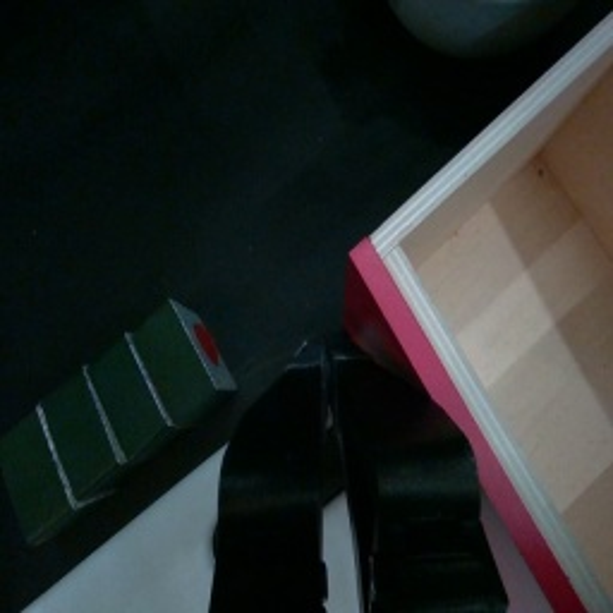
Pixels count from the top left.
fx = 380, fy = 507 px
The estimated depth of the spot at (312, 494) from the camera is 7.1 cm.
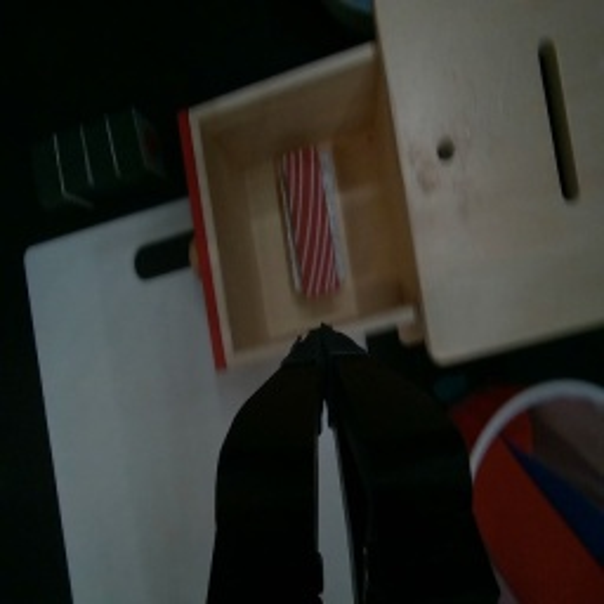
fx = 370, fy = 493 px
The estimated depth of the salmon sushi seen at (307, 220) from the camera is 30.3 cm.
